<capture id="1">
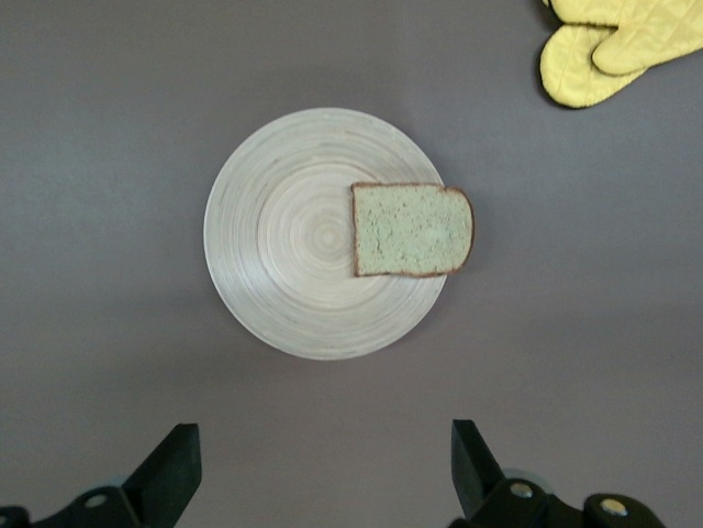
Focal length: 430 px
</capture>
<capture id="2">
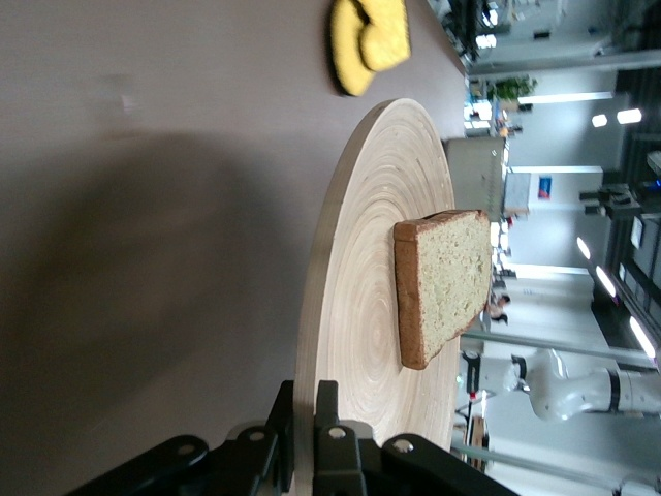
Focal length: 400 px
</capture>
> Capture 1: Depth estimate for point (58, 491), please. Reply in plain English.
Close to 59.6 centimetres.
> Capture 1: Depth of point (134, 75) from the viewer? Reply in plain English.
Close to 52.8 centimetres.
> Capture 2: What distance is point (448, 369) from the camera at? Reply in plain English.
Looks like 37.3 centimetres.
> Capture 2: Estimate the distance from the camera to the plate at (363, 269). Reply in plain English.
It's roughly 25.7 centimetres from the lens.
